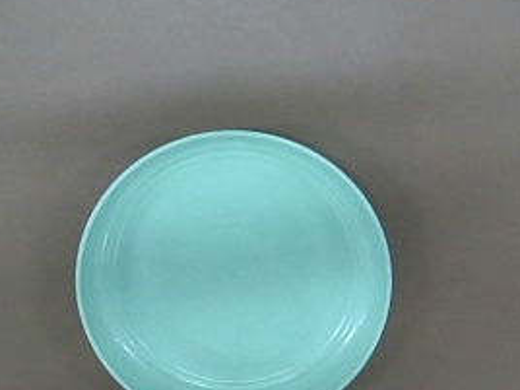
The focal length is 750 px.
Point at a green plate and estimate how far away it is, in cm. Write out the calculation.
Pixel: (233, 264)
Opposite edges: (76, 279), (390, 279)
Apparent size = 390 - 76 = 314 px
Physical size: about 19.8 cm
Distance from the camera = focal length * physical size / apparent size = 750 * 19.8 / 314 = 47.3 cm
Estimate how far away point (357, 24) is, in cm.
46.8
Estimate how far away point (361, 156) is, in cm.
48.4
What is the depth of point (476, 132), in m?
0.481
